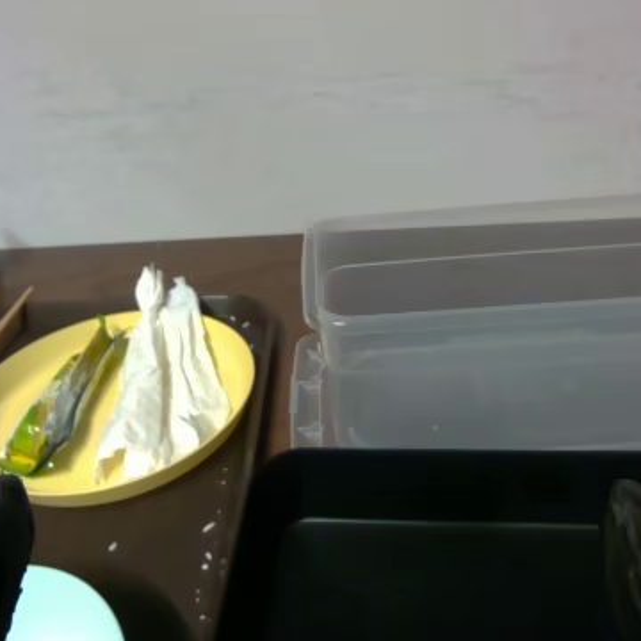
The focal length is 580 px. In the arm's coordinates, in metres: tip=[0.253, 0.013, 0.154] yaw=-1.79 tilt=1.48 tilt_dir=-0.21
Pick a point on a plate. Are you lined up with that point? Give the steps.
Plate: pixel (27, 396)
Spot straight below the gripper: below the picture
Gap right in the picture ≈ -0.206 m
Gap up in the picture ≈ 0.243 m
Picture right, in the arm's axes = (cos(yaw), sin(yaw)) = (cos(-1.79), sin(-1.79)) = (-0.217, -0.976)
Picture up, in the arm's axes = (-sin(yaw), cos(yaw)) = (0.976, -0.217)
Move = gap right × picture right + gap up × picture up = -0.206 × (-0.217, -0.976) + 0.243 × (0.976, -0.217) = (0.282, 0.148) m
Goal = tip + move = (0.253, 0.013) + (0.282, 0.148) = (0.535, 0.161) m
Distance to move = √(0.282² + 0.148²) = 0.318 m
Lined up (within 0.02 m)? 0.318 ≥ 0.02, so no
